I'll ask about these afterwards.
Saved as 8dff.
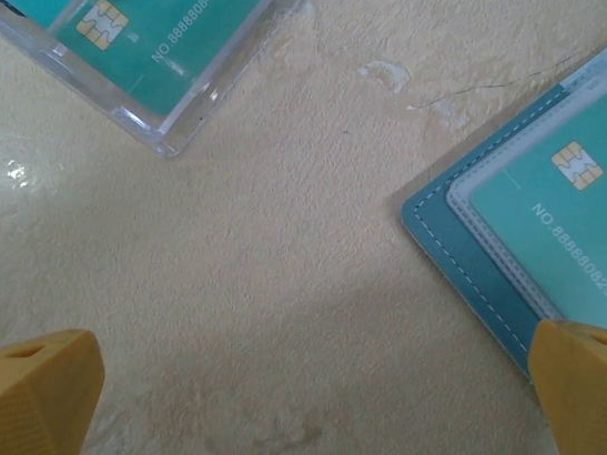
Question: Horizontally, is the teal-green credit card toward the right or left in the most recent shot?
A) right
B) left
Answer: A) right

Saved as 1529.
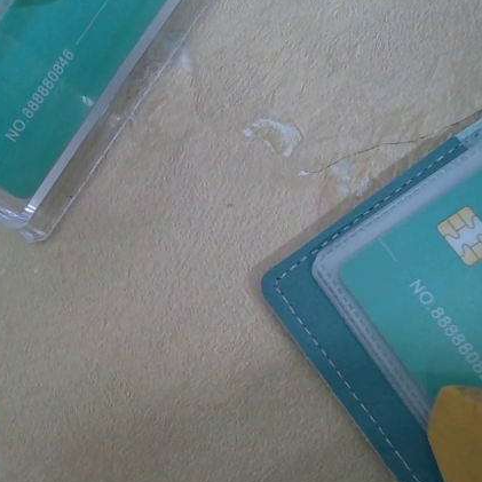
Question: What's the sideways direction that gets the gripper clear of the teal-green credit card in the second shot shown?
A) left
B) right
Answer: A) left

